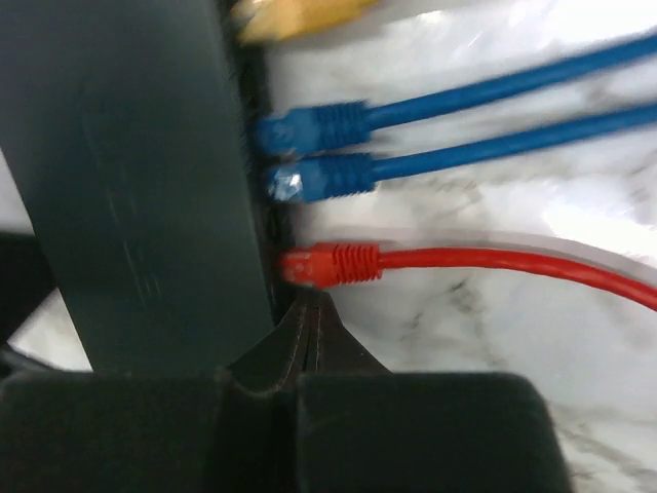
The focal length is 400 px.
Q: how far away is point [424, 280] from point [494, 364]
Use mm. Answer in a sentence.
A: They're about 39 mm apart.
Q: how far away is point [576, 54] from point [460, 64]
Use mm. Answer in a sentence.
A: They're about 28 mm apart.
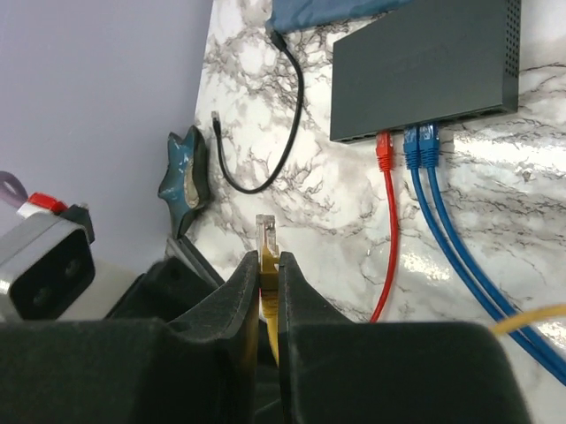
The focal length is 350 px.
Q: how far away is point [316, 62] from point [478, 230]
Use mm. Answer in a sentence.
A: They're about 264 mm apart.
Q: how far away is point [516, 204] from point [406, 224]
Use mm. Answer in a sentence.
A: They're about 87 mm apart.
